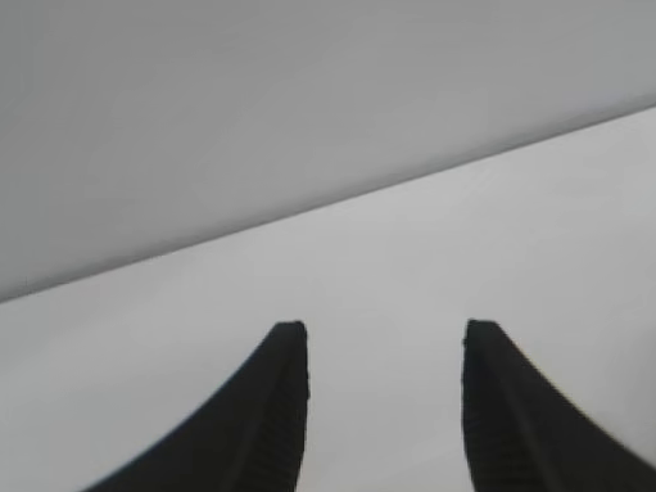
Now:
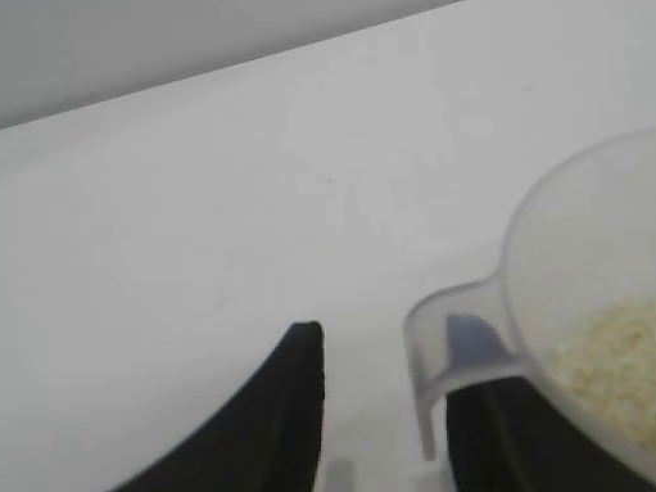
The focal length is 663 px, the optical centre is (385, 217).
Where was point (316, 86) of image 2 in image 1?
[250, 290]
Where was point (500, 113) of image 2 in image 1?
[403, 338]
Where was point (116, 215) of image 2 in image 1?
[88, 440]
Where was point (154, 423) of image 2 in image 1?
out of view
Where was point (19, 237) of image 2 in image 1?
[3, 462]
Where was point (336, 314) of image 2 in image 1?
out of view
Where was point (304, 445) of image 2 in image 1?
on the gripper
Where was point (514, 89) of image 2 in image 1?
[414, 310]
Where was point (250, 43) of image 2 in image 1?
[186, 230]
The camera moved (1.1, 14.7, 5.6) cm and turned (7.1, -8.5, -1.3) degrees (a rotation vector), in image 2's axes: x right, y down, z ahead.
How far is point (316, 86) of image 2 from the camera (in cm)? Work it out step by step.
In image 1: (250, 290)
Lens distortion: small
Corrected for the turn = (250, 290) rotated by (-7.1, 8.5, 1.3) degrees = (346, 371)
Shift in y = 371 - 86 = 285 px
Pixels from centre = 371 - 217 = 154 px
Depth = (focal length · move down - pixels from centre · move ahead) / shift = (663 · 14.7 - 154 · 5.6) / 285 = (9746.1 - 862.4) / 285 = 8883.7 / 285 = 31.2 cm
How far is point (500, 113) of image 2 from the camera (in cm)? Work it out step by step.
In image 1: (403, 338)
Lens distortion: small
Corrected for the turn = (403, 338) rotated by (-7.1, 8.5, 1.3) degrees = (501, 430)
Shift in y = 430 - 113 = 317 px
Pixels from centre = 430 - 217 = 213 px
Depth = (focal length · move down - pixels from centre · move ahead) / shift = (663 · 14.7 - 213 · 5.6) / 317 = (9746.1 - 1192.8) / 317 = 8553.3 / 317 = 27.0 cm
